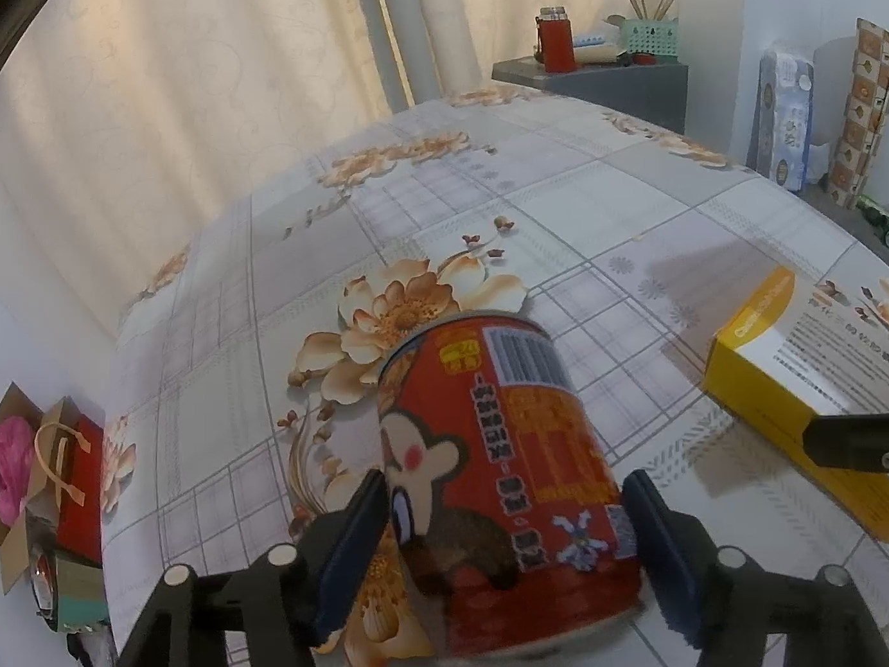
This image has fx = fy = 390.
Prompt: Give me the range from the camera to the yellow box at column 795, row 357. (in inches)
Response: 4.8 in

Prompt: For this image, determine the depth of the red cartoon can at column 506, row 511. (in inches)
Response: 3.3 in

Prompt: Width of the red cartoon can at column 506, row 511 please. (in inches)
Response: 2.3 in

